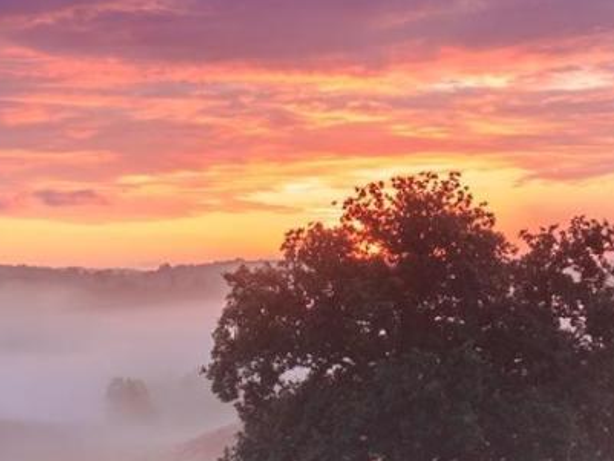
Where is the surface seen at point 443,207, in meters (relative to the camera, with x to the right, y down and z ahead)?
(3.25, -0.54, 23.56)

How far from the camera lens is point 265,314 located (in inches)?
913

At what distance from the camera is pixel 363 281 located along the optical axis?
896 inches

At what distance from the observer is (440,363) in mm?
22376

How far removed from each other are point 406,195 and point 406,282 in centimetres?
222

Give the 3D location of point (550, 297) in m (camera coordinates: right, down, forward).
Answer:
(5.95, 1.73, 24.15)

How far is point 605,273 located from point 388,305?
558cm

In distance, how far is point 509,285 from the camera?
78.6ft

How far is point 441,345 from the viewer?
23357mm

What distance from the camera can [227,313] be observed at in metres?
23.3

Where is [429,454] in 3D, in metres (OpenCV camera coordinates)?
(2.81, 5.42, 22.56)

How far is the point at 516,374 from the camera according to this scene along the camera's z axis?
77.7 ft

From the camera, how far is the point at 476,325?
77.3ft

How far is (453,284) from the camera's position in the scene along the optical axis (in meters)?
23.4

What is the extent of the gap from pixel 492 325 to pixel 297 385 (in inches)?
199

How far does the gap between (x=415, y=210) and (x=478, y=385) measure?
4579mm
